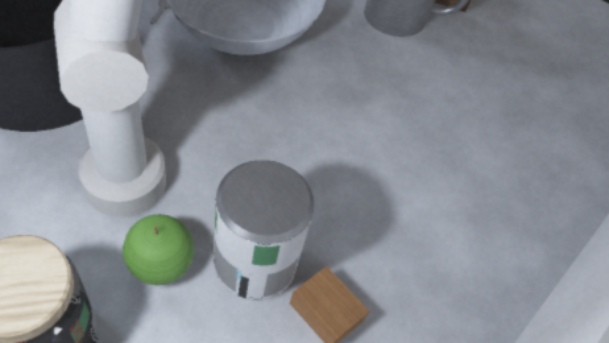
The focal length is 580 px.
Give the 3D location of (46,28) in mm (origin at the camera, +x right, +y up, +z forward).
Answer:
(-304, 169, 647)

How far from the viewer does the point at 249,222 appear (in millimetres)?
414

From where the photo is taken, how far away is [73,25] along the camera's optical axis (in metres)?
0.370

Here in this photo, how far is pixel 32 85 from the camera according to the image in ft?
1.679

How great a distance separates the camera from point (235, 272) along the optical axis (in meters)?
0.459

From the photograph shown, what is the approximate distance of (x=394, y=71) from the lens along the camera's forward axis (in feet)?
2.253

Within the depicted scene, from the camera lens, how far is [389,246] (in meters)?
0.549

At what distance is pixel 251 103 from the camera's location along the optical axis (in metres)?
0.628

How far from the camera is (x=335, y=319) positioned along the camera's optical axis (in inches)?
18.59

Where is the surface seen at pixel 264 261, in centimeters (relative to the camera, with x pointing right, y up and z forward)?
(-3.1, -6.8, 43.4)

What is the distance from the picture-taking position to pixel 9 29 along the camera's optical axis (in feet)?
2.092

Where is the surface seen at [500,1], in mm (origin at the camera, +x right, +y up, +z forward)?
(252, 221, 790)
